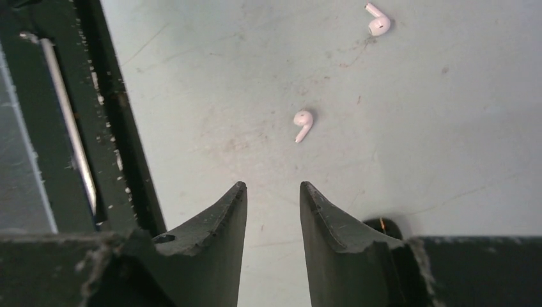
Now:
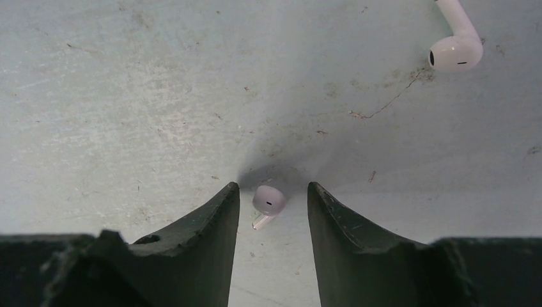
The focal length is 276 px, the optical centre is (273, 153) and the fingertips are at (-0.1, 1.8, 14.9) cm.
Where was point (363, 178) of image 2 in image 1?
[354, 101]
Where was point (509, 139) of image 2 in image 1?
[428, 65]
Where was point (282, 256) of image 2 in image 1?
[315, 167]
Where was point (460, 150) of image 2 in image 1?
[404, 76]
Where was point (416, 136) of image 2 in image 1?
[377, 72]
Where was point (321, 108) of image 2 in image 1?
[324, 64]
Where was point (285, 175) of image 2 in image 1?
[310, 105]
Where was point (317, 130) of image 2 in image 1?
[324, 76]
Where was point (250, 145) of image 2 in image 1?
[291, 90]
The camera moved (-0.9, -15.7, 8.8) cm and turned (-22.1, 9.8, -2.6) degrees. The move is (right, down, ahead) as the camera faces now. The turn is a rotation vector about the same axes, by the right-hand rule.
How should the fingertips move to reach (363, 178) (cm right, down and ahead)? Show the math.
In image 1: (354, 101)
Lens distortion: small
Corrected for the turn = (354, 101) rotated by (22.1, -9.8, 2.6) degrees = (318, -17)
Disparity in y = -17 − 178 = -195 px
Pixels from centre = -17 − 153 = -170 px
Depth = (focal length × move down − pixels from centre × move ahead) / disparity = (276 × (-15.7) − (-170) × 8.8) / (-195) = (-4333.2 − (-1496)) / (-195) = -2837.2 / (-195) = 14.5 cm
Right of the camera = (x − centre x) × depth / focal length = (363 − 273) × 14.5 / 276 = 4.7 cm
Down from the camera = (y − centre y) × depth / focal length = (178 − 153) × 14.5 / 276 = 1.3 cm
Offset = (right, down, depth) − fingertips = (4.7, 1.3, 14.5) − (-0.1, 1.8, 14.9) = (4.8, -0.5, -0.4) cm
Between the fingers? maybe
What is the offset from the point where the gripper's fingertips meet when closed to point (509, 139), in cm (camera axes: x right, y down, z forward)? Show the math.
In image 1: (428, 65)
Lens distortion: small
Corrected for the turn = (428, 65) rotated by (22.1, -9.8, 2.6) degrees = (403, -53)
Disparity in y = -53 − 139 = -192 px
Pixels from centre = -53 − 153 = -206 px
Depth = (focal length × move down − pixels from centre × move ahead) / disparity = (276 × (-15.7) − (-206) × 8.8) / (-192) = (-4333.2 − (-1812.8)) / (-192) = -2520.4 / (-192) = 13.1 cm
Right of the camera ≈ 11.4 cm
Down from the camera ≈ -0.7 cm
Offset = (right, down, depth) − fingertips = (11.4, -0.7, 13.1) − (-0.1, 1.8, 14.9) = (11.5, -2.5, -1.8) cm
Between the fingers? no
